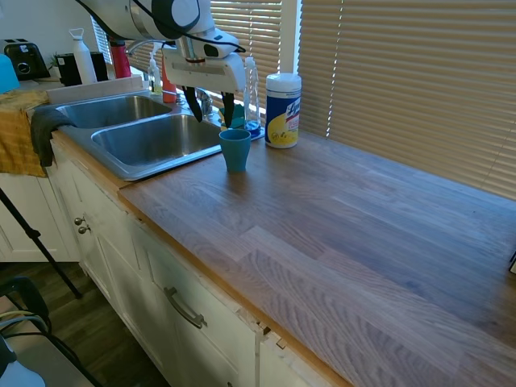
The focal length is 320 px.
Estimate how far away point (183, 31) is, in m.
0.552
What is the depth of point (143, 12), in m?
0.522
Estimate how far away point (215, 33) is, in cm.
64.6
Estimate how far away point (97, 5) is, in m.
0.537
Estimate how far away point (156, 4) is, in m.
0.508
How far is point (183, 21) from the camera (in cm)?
54.4
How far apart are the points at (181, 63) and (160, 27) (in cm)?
18.0
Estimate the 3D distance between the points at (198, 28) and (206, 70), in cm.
9.0
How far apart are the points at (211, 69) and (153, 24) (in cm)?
17.0
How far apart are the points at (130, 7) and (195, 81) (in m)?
0.209
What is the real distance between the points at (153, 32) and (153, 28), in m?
0.010
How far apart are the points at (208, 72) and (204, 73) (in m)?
0.012
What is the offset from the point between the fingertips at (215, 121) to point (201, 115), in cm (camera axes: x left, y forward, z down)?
3.8, 0.8, -1.6
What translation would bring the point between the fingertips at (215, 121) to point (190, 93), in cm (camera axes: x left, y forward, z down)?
5.5, -3.8, -5.9
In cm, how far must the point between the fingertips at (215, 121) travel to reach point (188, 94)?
9.0
